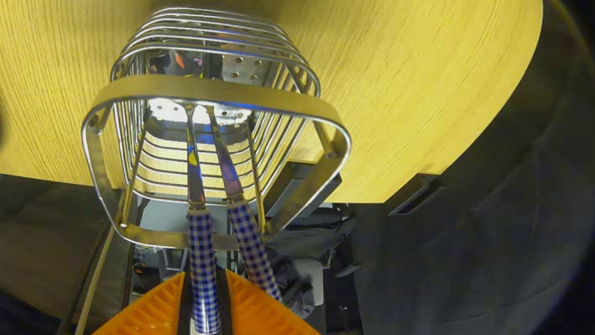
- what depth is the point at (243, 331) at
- Close to 8.4 centimeters.
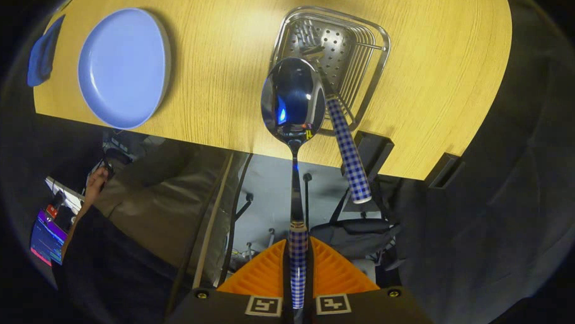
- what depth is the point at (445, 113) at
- Close to 24.3 centimeters.
